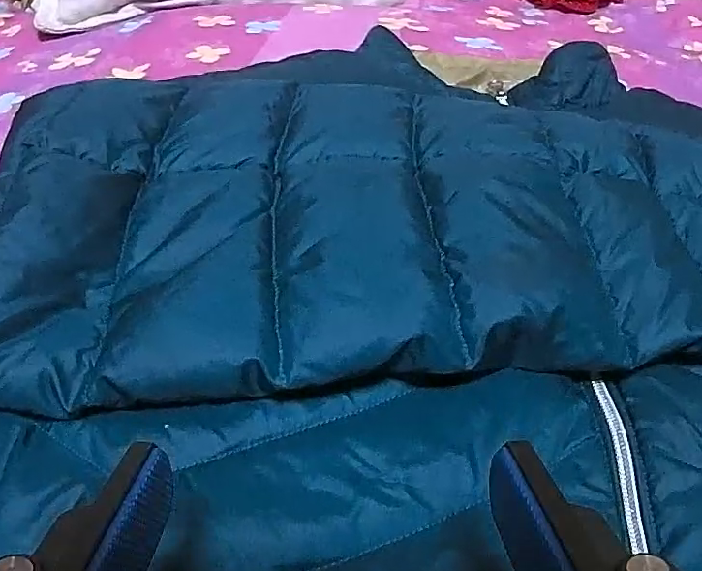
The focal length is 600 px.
Operator: From where this photo was taken, how far away is the spot at [616, 523]? Give it in cm. Round it. Write numbers in words.
Robot: sixteen centimetres
Operator: The spot at [25, 459] and the spot at [301, 6]: which one is nearer to the camera?
Robot: the spot at [25, 459]
Operator: How far into the scene is the spot at [212, 218], counting from the camera? Give it in cm. Round it. Write numbers in words.
Robot: twenty-three centimetres
Operator: Which one is more in the foreground, the spot at [539, 221] or the spot at [420, 300]?
Robot: the spot at [420, 300]
Operator: Is the spot at [653, 305] nearer than 10 centimetres to the camera or not? Write 1 for yes and 0 for no.
Robot: 0
Operator: How far is the spot at [653, 305] away from the spot at [420, 300]? Give it in cm. Round it. Write numbers in words.
Robot: nine centimetres
Operator: Measure the spot at [25, 459] to the spot at [616, 523], straight line. Give it in cm. Round it. Write numbers in words.
Robot: nineteen centimetres
